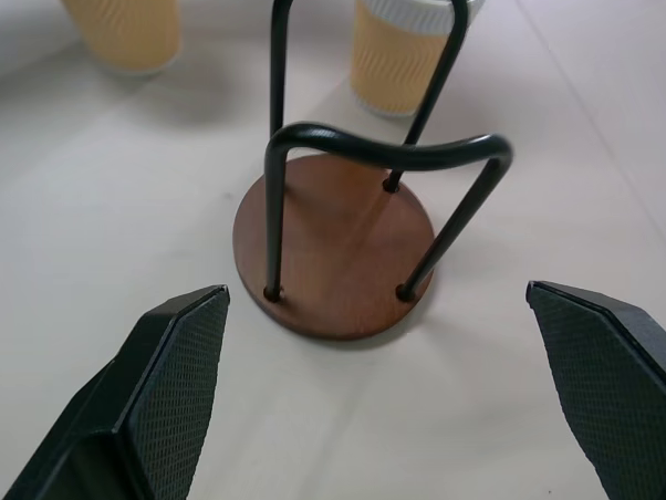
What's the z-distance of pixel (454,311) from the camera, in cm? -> I'd say 22.4 cm.
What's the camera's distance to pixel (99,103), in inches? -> Roughly 9.8 in.
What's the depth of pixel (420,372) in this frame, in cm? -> It's about 20.7 cm away.
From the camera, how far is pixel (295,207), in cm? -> Maybe 22.9 cm.
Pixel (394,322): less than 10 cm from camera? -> no
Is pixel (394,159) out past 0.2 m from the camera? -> no
